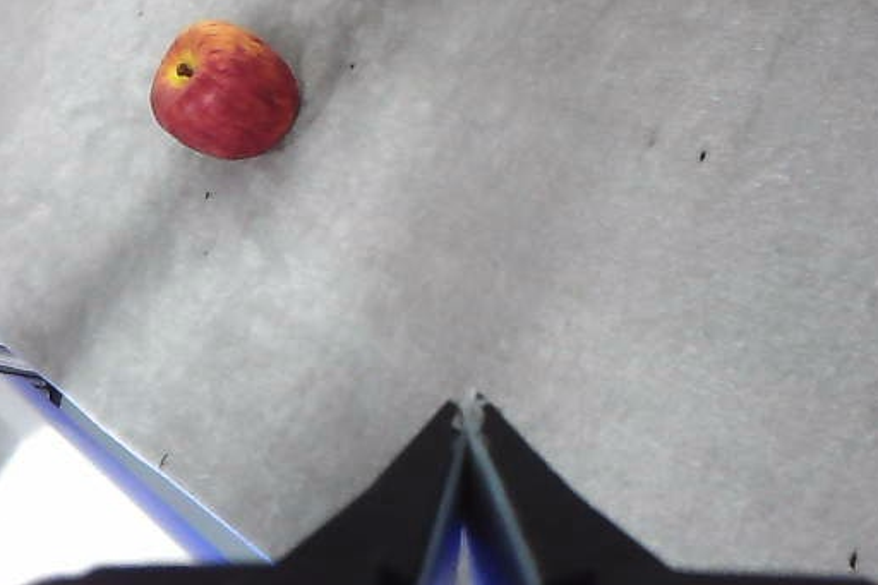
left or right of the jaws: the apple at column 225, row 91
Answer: Left, as far as I can tell.
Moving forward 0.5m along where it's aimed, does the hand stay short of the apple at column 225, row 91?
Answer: No
